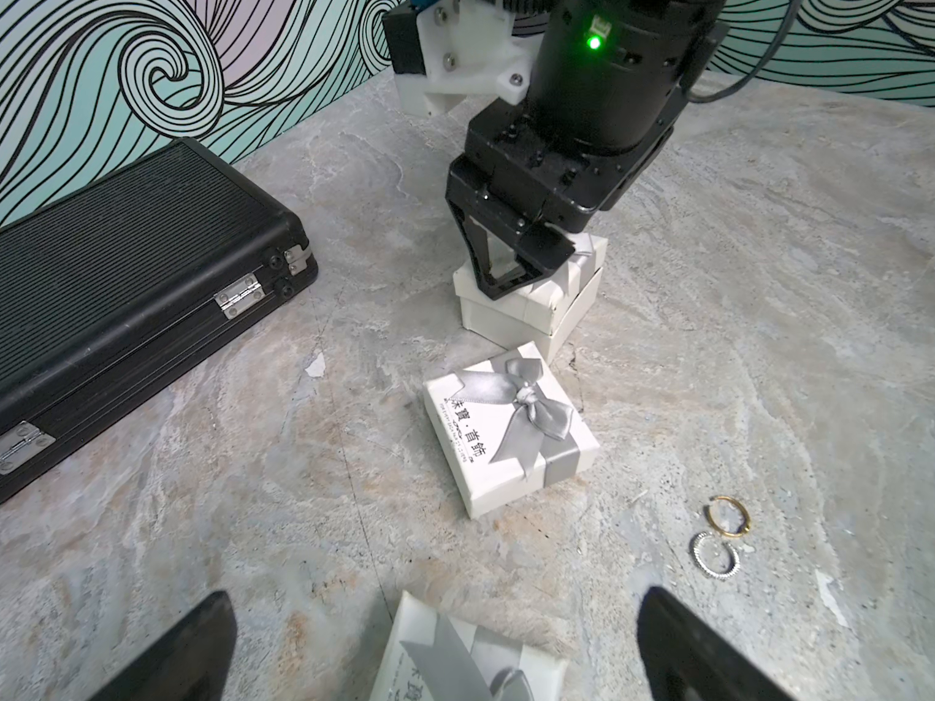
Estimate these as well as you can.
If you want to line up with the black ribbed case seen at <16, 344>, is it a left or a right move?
left
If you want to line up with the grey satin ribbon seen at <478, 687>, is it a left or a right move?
right
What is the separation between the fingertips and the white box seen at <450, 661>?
approximately 9.5 cm
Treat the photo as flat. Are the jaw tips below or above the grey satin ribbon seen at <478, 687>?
above
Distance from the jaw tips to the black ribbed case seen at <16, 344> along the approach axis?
approximately 18.4 cm
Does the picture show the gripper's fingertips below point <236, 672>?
no
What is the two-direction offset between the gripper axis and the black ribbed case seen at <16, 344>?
left 27.4 cm, down 2.2 cm
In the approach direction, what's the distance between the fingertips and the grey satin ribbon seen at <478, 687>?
approximately 2.8 cm
